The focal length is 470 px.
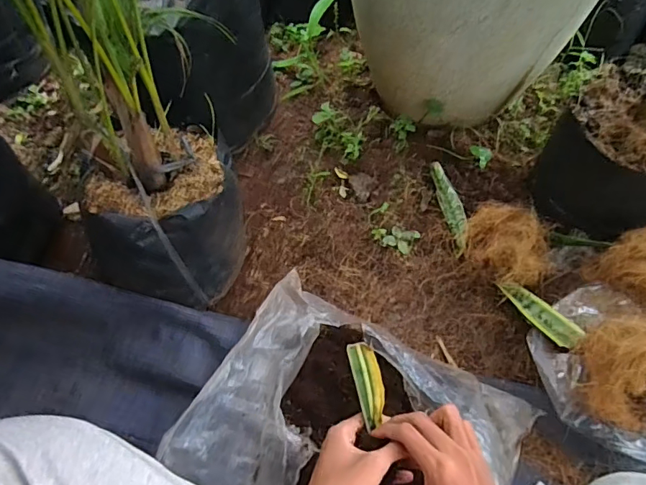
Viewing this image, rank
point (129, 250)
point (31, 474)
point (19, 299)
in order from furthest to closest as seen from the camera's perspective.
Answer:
point (19, 299) → point (129, 250) → point (31, 474)

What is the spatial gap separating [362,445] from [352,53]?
0.761 meters

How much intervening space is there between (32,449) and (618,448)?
0.602 meters

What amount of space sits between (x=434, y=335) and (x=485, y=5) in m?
0.426

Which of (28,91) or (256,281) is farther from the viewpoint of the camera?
(28,91)

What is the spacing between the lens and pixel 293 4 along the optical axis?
97.2 centimetres

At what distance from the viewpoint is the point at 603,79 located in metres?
0.650

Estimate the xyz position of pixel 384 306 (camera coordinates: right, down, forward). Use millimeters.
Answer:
(88, 92, 675)

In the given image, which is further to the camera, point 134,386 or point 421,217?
point 421,217

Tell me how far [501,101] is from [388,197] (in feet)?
0.761

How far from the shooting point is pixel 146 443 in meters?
0.555

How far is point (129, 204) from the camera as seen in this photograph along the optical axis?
515 millimetres

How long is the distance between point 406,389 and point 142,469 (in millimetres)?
302

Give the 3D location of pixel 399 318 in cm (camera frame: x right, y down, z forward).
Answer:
(10.8, 10.7, 66.6)

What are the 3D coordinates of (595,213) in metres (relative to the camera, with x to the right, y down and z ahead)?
(0.386, -0.041, 0.667)

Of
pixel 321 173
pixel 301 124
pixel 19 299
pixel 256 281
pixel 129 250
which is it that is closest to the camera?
pixel 129 250

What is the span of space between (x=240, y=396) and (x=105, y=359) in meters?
0.184

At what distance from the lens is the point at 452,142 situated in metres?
0.781

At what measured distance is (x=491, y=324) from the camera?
0.656m

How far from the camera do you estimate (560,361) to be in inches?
21.78

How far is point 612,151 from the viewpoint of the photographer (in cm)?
58.7

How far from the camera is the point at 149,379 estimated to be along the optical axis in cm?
57.5
